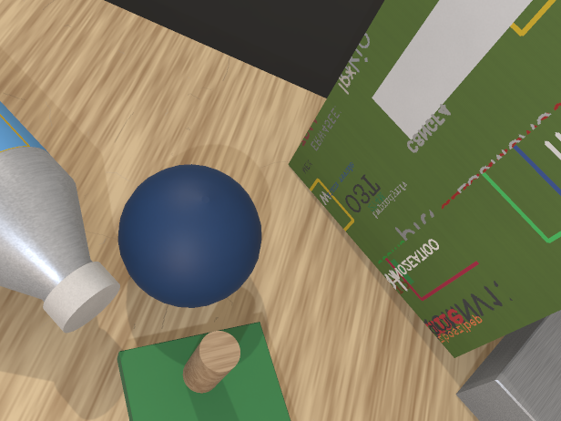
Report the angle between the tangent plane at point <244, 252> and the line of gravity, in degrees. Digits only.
38
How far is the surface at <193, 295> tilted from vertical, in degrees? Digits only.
11
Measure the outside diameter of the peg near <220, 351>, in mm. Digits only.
17
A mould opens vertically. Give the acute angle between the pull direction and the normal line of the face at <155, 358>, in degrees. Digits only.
0
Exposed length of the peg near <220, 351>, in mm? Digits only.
38
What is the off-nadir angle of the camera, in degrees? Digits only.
36
